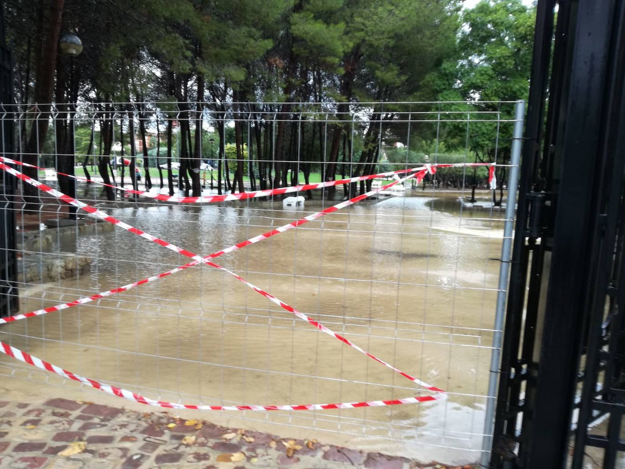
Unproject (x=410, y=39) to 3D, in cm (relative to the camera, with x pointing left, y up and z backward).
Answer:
(-459, 909, -2156)

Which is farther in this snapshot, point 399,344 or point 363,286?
point 363,286

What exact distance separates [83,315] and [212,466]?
3.79 m

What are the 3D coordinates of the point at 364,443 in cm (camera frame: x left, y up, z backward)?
(-35, -140, -311)

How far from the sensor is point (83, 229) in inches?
445

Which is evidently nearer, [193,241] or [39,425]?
[39,425]

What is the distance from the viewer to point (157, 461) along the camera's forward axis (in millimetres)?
2822

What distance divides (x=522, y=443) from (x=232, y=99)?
78.9 feet

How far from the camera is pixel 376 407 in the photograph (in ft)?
12.2

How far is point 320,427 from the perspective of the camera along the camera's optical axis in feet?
10.9

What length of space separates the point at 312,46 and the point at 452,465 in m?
19.0

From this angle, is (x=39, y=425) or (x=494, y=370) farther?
(x=39, y=425)

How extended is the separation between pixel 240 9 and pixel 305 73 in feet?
26.7

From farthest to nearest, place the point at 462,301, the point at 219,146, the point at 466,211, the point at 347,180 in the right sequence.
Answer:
the point at 466,211 → the point at 462,301 → the point at 219,146 → the point at 347,180

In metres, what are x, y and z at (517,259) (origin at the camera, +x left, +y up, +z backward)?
(-1.13, -0.14, -2.54)

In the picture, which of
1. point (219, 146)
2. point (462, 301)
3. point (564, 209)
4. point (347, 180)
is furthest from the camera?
point (462, 301)

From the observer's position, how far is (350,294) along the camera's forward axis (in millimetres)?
7332

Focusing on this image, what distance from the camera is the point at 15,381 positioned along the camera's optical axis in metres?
3.87

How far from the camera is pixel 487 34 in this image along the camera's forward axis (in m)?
21.1

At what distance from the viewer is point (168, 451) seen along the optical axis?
2922mm

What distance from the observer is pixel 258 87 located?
66.5 ft

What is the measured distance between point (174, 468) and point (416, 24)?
22.0m

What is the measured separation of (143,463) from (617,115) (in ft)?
10.4
